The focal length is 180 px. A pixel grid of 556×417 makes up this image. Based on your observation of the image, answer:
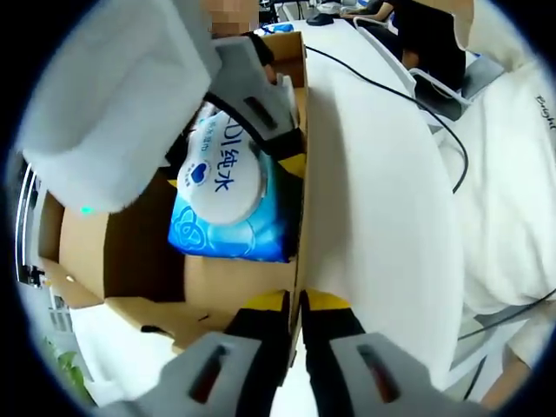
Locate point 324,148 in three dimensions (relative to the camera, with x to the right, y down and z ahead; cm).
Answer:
(3.9, -6.7, 18.5)

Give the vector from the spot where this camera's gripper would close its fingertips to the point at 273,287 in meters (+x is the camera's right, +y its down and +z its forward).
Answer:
(-0.011, 0.017, 0.032)

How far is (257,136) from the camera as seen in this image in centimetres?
9.9

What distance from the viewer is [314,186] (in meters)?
0.174

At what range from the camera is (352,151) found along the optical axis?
17.9cm

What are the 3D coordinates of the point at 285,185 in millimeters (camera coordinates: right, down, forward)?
(-2, -19, 127)

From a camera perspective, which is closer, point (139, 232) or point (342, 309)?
point (342, 309)

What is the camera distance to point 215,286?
16.3 cm

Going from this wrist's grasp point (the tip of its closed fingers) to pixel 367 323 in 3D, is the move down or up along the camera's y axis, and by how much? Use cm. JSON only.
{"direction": "down", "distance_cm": 4.8}

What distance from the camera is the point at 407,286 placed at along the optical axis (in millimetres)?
134

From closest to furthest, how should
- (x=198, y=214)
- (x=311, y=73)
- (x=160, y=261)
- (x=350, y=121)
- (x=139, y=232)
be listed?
(x=198, y=214)
(x=139, y=232)
(x=160, y=261)
(x=350, y=121)
(x=311, y=73)

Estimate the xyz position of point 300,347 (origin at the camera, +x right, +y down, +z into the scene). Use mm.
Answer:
(11, 122, 133)

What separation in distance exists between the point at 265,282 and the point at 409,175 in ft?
0.595

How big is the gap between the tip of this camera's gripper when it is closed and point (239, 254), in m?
0.038

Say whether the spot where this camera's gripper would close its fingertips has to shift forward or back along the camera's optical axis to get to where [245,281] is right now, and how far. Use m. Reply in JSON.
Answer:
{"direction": "forward", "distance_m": 0.036}

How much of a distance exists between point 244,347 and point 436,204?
20.6 cm

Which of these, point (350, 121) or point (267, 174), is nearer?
point (267, 174)

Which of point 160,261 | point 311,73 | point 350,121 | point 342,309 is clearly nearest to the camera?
point 342,309

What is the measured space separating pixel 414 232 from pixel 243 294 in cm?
17.3

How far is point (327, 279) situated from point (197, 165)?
137 millimetres

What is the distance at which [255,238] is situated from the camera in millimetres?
111

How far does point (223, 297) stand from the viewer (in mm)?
158

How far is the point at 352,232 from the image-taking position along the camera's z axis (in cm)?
15.7

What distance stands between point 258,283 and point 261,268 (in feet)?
0.049

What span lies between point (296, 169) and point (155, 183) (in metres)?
0.154

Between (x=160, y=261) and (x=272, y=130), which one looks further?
(x=160, y=261)

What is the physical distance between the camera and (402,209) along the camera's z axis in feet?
0.506
